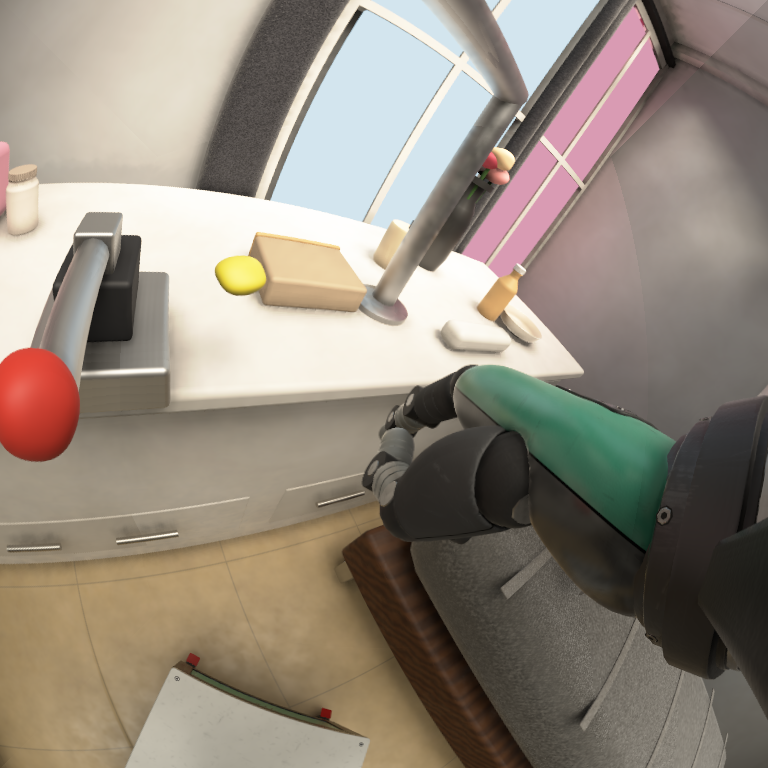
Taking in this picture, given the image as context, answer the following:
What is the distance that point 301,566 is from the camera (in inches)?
38.31

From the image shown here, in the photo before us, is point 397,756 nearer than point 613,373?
Yes

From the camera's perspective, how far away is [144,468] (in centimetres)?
44.8

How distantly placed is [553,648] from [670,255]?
1.647 metres

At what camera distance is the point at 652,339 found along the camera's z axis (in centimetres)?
122.7

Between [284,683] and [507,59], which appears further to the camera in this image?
[284,683]

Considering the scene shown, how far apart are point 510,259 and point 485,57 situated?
1528 mm

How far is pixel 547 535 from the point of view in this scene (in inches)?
2.85

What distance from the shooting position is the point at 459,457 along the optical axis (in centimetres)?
9.9

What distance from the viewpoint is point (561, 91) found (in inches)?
32.30

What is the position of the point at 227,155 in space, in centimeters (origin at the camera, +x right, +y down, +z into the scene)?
(-40.9, -59.7, 67.0)

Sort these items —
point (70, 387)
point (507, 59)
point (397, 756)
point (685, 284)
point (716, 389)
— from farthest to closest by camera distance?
1. point (685, 284)
2. point (716, 389)
3. point (397, 756)
4. point (507, 59)
5. point (70, 387)

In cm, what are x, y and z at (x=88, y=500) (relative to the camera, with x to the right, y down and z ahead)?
(-55.3, 21.8, 43.0)

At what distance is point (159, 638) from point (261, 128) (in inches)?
55.27

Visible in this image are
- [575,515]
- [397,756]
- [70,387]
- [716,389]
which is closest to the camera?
[575,515]

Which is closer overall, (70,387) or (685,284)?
(70,387)

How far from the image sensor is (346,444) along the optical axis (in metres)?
0.718

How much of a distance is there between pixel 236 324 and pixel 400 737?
125.9 centimetres

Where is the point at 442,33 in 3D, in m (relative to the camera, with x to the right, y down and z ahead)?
(0.174, -1.045, 0.599)

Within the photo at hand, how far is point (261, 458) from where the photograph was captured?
0.598 meters

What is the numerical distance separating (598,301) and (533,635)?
152.7 cm

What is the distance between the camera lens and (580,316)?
1.522m

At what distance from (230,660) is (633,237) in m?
2.324
